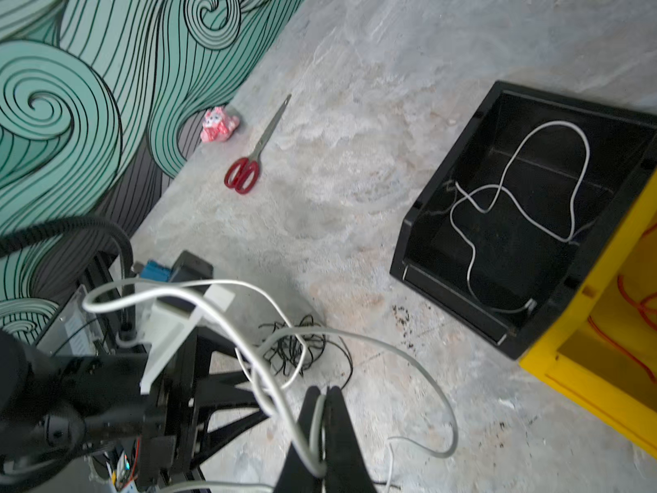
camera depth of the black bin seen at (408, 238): 24 cm
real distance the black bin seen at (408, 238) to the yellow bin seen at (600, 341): 16 cm
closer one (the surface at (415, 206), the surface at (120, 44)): The surface at (415, 206)
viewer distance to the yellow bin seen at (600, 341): 22 cm
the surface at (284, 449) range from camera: 30 cm
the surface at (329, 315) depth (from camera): 32 cm
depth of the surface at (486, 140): 27 cm
